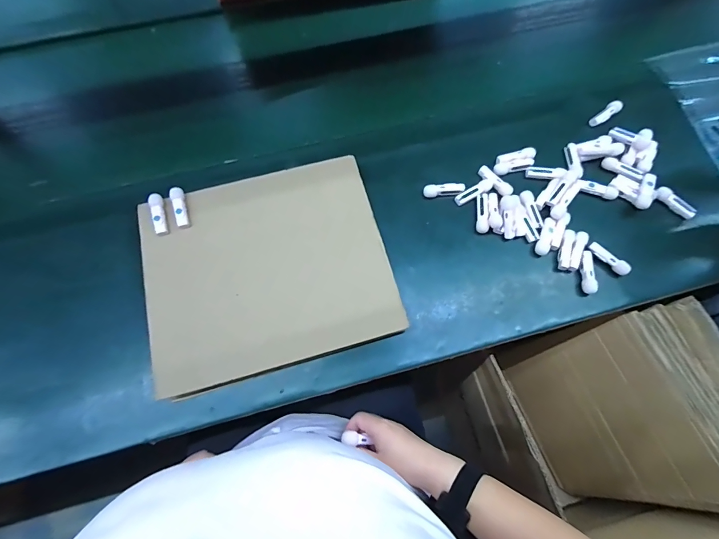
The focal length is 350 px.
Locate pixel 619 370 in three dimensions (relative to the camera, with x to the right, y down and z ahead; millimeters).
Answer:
(453, 176, 603)

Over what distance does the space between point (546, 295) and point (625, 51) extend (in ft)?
1.728

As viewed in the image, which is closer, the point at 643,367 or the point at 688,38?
the point at 643,367

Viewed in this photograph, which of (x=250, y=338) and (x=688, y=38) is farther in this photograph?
(x=688, y=38)

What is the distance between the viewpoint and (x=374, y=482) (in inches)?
10.21

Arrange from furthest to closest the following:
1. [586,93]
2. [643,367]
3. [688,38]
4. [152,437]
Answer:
[688,38] → [586,93] → [643,367] → [152,437]

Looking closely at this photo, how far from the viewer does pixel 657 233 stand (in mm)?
550

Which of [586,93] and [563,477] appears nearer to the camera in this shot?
[586,93]

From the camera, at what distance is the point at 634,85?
24.99 inches

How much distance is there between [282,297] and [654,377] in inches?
23.60

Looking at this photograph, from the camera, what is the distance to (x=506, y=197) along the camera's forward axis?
544 millimetres

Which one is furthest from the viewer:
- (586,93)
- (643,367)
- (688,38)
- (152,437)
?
(688,38)

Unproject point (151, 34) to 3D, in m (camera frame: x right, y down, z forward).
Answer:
(-0.421, -0.475, 0.701)

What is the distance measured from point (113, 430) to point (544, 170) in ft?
2.477

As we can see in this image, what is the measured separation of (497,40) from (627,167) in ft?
1.143

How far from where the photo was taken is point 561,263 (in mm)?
529

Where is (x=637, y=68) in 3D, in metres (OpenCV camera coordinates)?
(0.522, -0.378, 0.652)

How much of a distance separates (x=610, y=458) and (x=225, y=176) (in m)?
0.866

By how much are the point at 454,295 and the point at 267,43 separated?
719 mm

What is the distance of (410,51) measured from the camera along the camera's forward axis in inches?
28.63

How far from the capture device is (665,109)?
2.028 ft

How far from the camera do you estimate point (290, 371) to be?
49.6 cm

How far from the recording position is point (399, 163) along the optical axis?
584mm
